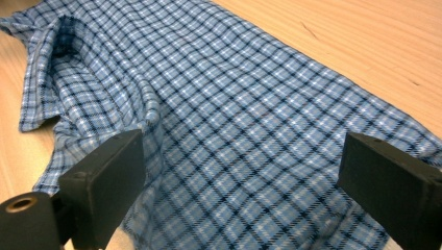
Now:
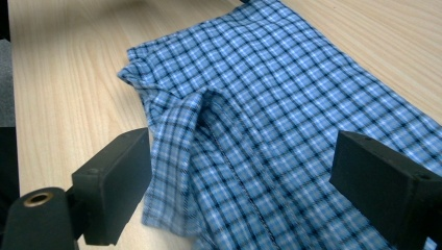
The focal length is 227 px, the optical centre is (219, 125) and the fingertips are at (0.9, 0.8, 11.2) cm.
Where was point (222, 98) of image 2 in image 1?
[81, 23]
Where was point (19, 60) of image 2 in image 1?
out of view
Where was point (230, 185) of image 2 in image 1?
[97, 93]
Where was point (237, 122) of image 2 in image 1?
[95, 39]
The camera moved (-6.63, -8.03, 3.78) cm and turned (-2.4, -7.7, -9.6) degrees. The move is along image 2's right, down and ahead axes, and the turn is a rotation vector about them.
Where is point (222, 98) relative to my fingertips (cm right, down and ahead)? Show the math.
In image 1: (81, 23)
Lens distortion: small
Without the rotation = (81, 23) rotated by (2.4, 7.7, 9.6) degrees = (136, 0)
Shift in y = 0 - 98 = -98 px
Pixels from centre = 0 - 125 = -125 px
Depth = (focal length · move down - pixels from centre · move ahead) / shift = (227 · (-8.03) - (-125) · 3.78) / (-98) = (-1822.81 - (-472.5)) / (-98) = -1350.31 / (-98) = 13.8 cm
Right of the camera = (x - centre x) · depth / focal length = (222 - 219) · 13.8 / 227 = 0.2 cm
Down from the camera = (y - centre y) · depth / focal length = (98 - 125) · 13.8 / 227 = -1.6 cm
Offset = (right, down, depth) - fingertips = (0.2, -1.6, 13.8) - (0.9, 0.8, 11.2) = (-0.7, -2.4, 2.6) cm
Is that point where the fingertips would close? no
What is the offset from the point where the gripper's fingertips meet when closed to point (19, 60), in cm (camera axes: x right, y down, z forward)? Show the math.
In image 1: out of view, so can't triangulate
Depth ≈ 21.1 cm
Right of the camera ≈ -18.9 cm
Down from the camera ≈ -6.1 cm
Offset = (right, down, depth) - fingertips = (-18.9, -6.1, 21.1) - (0.9, 0.8, 11.2) = (-19.8, -6.9, 9.9) cm
Is that point where the fingertips would close? no
